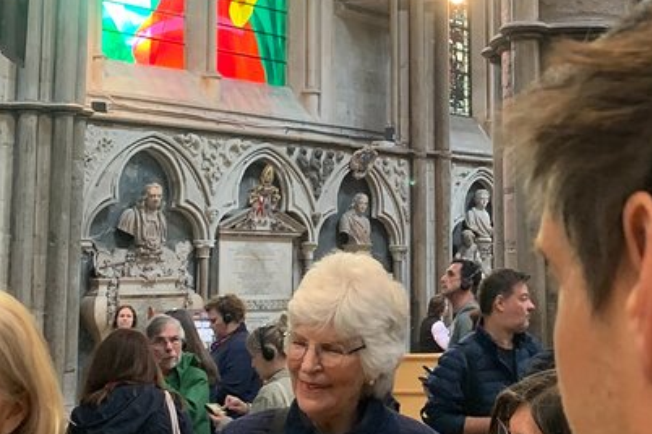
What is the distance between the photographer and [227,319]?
218 inches

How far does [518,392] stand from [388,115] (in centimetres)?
1248

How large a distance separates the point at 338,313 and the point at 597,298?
1.38 meters

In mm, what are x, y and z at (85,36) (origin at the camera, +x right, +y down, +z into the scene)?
(-2386, -1788, 9838)

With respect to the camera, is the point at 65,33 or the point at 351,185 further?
the point at 351,185

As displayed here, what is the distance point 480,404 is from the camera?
3.47 metres

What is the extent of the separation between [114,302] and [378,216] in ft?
14.0

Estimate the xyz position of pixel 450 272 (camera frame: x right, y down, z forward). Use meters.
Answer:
(0.75, 0.34, 5.92)

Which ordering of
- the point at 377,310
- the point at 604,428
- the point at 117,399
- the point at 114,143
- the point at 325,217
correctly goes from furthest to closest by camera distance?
the point at 325,217
the point at 114,143
the point at 117,399
the point at 377,310
the point at 604,428

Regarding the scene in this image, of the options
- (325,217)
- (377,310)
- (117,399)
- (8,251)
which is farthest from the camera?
(325,217)

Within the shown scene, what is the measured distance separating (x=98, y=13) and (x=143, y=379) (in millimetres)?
9005

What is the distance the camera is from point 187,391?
13.5 ft

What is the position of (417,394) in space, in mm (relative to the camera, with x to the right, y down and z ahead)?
(415, 804, 4410)

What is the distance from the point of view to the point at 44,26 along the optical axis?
9664mm

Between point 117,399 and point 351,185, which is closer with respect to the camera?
point 117,399

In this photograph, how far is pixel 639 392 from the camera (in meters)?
0.55

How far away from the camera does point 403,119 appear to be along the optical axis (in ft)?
45.7

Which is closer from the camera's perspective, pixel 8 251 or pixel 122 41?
pixel 8 251

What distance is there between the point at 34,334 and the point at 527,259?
3.54m

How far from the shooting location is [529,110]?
0.62m

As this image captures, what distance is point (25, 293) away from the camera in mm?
9185

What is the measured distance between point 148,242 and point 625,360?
1064cm

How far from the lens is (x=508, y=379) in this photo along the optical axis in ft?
11.6
